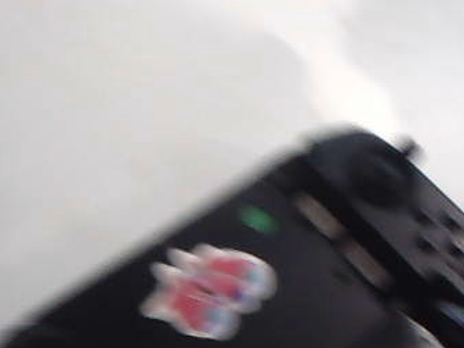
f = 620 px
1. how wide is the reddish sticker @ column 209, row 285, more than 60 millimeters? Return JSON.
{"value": false}
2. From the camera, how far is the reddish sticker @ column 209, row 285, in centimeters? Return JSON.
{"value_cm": 23.8}
